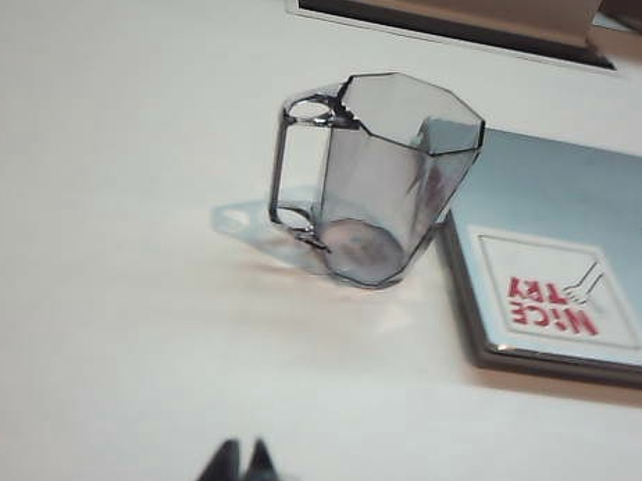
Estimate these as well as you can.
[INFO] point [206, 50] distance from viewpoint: 546 millimeters
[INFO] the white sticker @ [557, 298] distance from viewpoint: 370 millimeters
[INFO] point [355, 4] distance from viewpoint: 710 millimeters
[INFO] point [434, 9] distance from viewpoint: 753 millimeters
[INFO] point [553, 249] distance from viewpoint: 404 millimeters
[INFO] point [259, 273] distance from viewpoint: 360 millimeters
